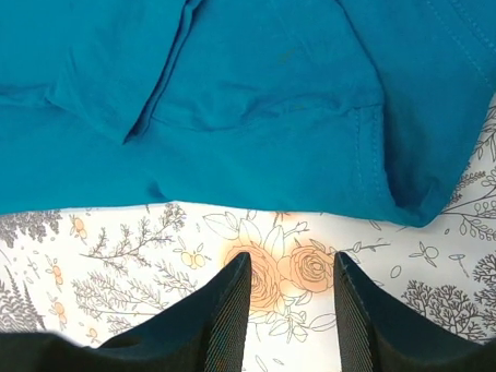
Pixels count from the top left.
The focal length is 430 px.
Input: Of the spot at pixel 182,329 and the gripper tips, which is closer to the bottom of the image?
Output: the spot at pixel 182,329
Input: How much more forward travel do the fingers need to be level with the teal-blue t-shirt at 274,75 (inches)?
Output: ~3.8 inches
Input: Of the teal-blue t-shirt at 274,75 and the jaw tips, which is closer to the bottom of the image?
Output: the jaw tips
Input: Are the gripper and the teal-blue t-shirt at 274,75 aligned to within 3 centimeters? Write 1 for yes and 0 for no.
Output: 1
